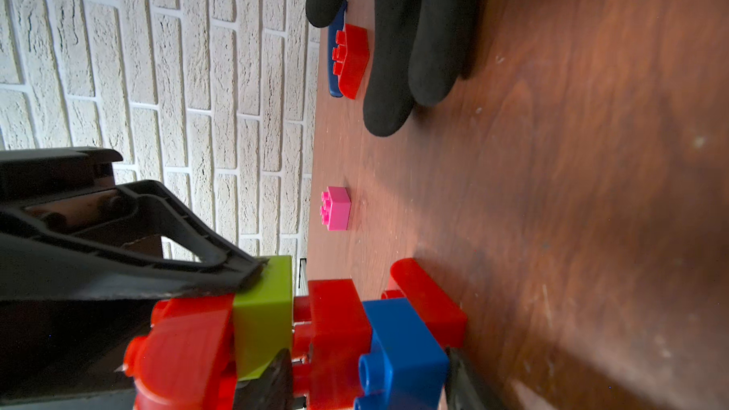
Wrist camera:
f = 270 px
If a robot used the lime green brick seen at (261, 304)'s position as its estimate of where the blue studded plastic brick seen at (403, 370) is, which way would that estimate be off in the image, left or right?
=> Left
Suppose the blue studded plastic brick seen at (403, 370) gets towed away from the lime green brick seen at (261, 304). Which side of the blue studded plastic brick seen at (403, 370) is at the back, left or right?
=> Left
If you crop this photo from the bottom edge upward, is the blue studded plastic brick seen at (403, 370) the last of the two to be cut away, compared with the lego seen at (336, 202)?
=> No
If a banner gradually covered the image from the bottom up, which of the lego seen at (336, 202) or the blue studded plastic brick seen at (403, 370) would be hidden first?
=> The blue studded plastic brick
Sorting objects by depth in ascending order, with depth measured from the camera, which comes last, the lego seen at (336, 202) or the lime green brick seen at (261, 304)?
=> The lego
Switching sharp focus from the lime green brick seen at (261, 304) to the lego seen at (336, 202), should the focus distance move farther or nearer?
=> Farther
